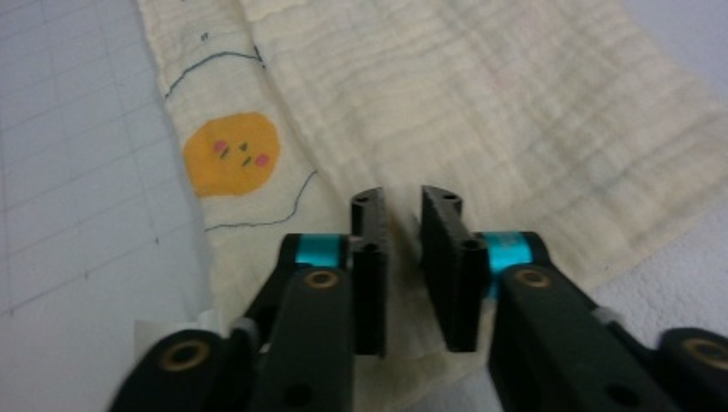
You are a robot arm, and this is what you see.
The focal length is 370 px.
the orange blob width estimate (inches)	1.3
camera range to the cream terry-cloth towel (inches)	5.2
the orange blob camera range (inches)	5.3
